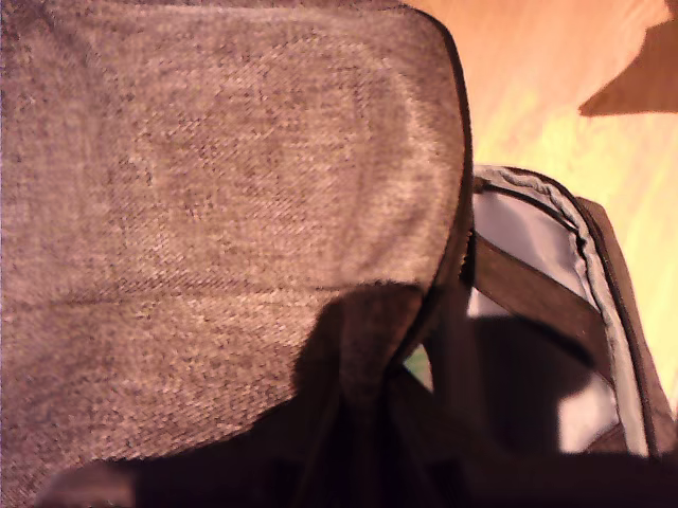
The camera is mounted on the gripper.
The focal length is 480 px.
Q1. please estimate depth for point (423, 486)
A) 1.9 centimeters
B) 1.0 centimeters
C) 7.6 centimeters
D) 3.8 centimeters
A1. C) 7.6 centimeters

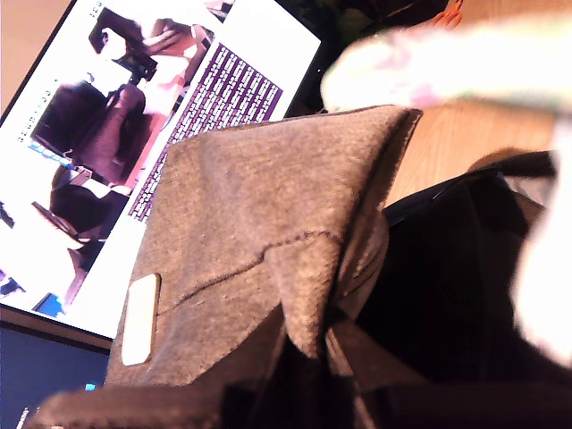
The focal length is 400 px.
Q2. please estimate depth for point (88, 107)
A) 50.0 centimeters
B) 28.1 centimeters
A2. A) 50.0 centimeters

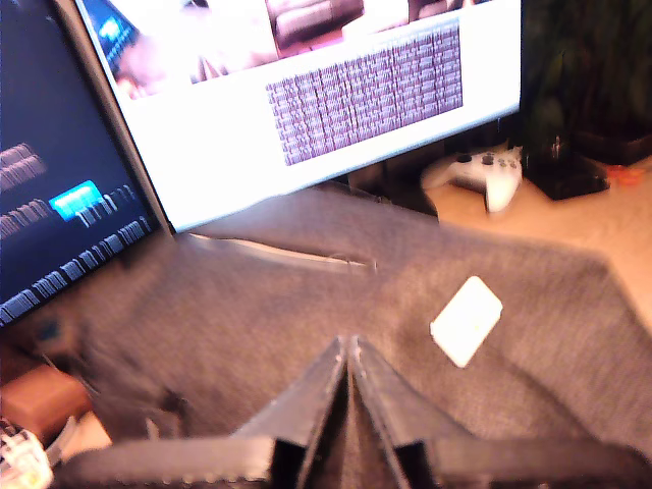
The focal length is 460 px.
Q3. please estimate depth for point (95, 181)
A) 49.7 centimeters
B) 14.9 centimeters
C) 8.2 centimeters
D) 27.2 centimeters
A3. A) 49.7 centimeters

